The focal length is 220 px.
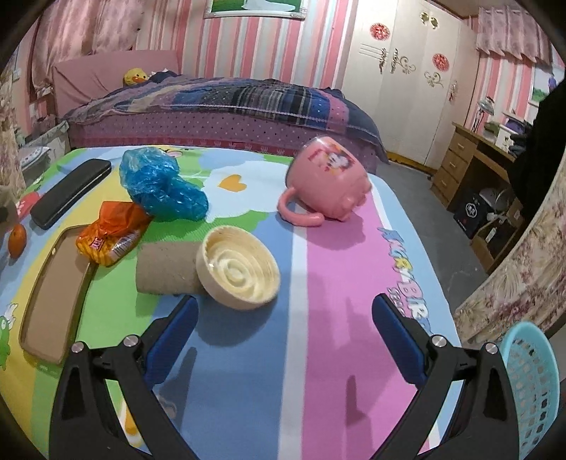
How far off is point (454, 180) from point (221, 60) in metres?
3.016

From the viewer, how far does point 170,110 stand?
0.841 metres

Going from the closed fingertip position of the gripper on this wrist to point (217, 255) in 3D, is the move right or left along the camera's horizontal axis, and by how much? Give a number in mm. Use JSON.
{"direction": "left", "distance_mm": 45}

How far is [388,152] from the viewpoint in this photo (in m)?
2.134

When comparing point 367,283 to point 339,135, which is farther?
point 339,135

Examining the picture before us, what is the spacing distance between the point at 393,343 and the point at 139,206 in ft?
0.738

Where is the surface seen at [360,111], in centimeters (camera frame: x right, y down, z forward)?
(36.6, -57.6, 88.6)

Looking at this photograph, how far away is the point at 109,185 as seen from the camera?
230 millimetres

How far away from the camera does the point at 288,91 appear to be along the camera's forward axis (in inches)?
35.60

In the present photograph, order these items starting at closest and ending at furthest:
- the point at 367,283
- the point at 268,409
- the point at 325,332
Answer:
the point at 268,409 < the point at 325,332 < the point at 367,283

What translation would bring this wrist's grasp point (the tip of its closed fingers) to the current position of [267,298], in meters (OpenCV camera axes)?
(-0.012, 0.006, 0.008)

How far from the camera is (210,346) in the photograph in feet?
0.394

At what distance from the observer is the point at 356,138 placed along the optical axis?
84.1cm

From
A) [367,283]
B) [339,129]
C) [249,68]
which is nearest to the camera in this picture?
[367,283]

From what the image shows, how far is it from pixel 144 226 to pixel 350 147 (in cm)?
88.7

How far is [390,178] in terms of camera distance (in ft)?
5.705

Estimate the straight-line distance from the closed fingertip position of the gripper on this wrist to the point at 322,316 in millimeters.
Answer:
41

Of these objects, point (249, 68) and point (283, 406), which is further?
point (249, 68)

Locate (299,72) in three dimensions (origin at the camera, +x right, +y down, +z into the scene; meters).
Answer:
(0.192, -2.009, 2.195)

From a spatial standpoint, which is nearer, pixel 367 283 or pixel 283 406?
pixel 283 406

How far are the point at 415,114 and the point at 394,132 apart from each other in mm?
344

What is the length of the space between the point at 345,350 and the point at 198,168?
27.3cm

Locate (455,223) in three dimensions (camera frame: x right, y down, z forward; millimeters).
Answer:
(1390, -75, 1370)

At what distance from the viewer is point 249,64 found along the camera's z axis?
7.131 feet

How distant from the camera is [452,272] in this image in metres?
0.936

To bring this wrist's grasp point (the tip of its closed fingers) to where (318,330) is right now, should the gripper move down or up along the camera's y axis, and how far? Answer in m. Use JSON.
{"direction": "down", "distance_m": 0.031}

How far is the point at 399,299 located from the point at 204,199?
0.662 feet
